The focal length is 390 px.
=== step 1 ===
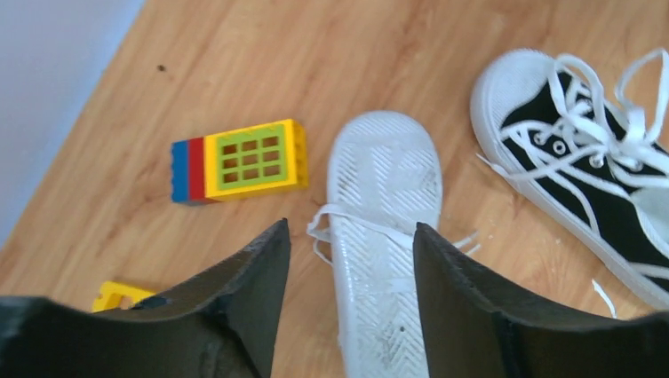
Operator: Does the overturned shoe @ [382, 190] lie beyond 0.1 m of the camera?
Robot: Yes.
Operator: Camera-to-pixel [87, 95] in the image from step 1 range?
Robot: Approximately 0.496 m.
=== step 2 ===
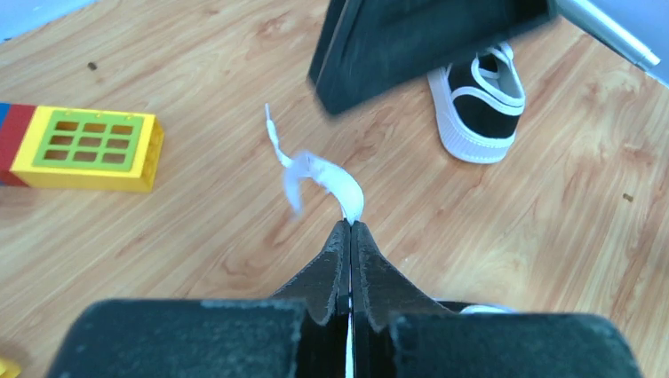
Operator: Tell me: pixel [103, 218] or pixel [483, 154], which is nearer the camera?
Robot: Pixel [103, 218] is closest.
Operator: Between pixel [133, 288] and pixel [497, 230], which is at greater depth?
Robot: Pixel [497, 230] is farther.
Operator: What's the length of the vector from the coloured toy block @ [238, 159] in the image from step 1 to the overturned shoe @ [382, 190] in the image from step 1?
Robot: My estimate is 0.152 m.
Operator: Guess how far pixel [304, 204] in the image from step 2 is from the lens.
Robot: Approximately 0.371 m.
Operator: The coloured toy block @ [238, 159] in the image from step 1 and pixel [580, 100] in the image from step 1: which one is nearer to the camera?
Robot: Pixel [580, 100] in the image from step 1 is closer.
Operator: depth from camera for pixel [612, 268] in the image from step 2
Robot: About 0.385 m.
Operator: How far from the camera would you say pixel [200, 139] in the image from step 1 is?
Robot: Roughly 0.396 m.
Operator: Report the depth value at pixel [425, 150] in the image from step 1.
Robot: It's 0.326 m away.
